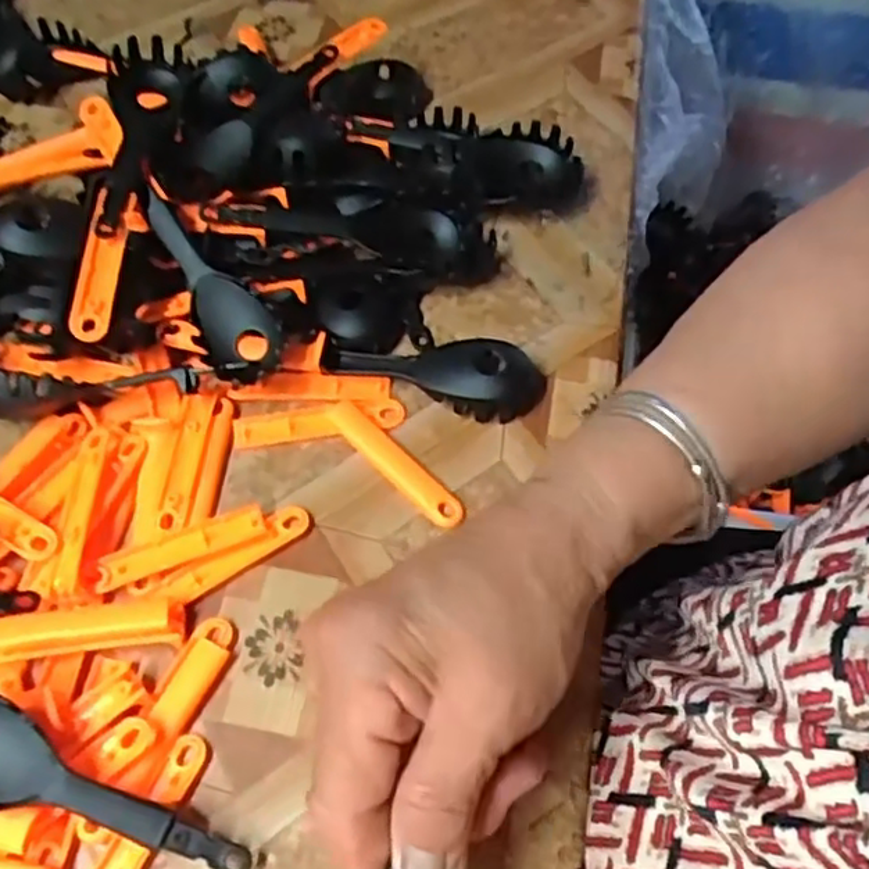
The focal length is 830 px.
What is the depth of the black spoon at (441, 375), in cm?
37.7
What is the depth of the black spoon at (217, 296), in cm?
37.0
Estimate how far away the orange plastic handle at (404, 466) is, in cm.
36.2
